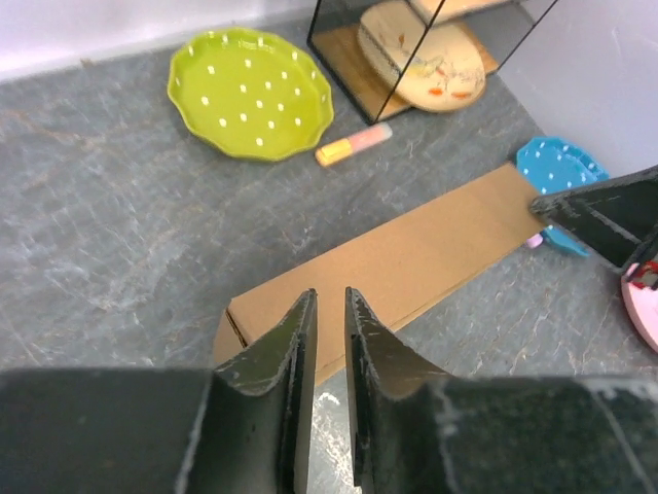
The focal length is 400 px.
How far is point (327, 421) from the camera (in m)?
0.39
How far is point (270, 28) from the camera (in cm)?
56.4
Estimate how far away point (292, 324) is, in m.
0.11
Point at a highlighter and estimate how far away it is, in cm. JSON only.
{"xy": [375, 134], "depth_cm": 52.4}
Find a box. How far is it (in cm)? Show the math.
Pixel: (405, 265)
Opposite edges: (356, 238), (400, 326)
Apparent span = sqrt((400 - 356)^2 + (326 - 238)^2) = 98 px
True span ≈ 6.1 cm
Distance = focal length * true span / apparent span = 400 * 6.1 / 98 = 24.9 cm
